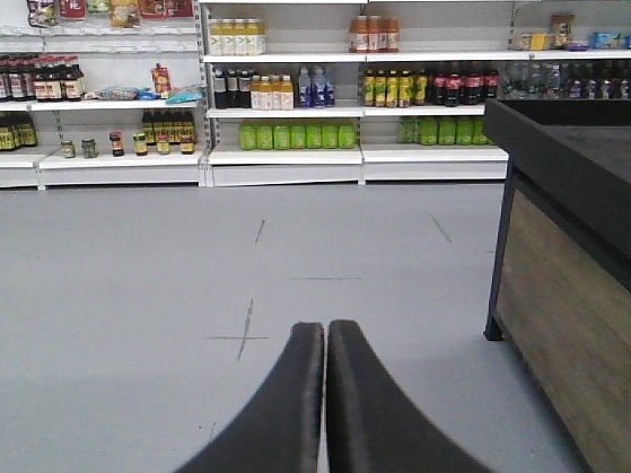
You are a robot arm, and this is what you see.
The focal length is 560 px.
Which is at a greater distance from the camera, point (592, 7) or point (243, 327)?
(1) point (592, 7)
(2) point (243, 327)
1

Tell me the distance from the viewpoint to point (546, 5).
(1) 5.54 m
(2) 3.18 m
2

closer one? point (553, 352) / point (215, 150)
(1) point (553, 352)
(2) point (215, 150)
1

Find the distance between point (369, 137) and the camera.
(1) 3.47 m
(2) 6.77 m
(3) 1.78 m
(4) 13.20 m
1

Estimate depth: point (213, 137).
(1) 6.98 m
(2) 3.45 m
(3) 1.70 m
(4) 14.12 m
2

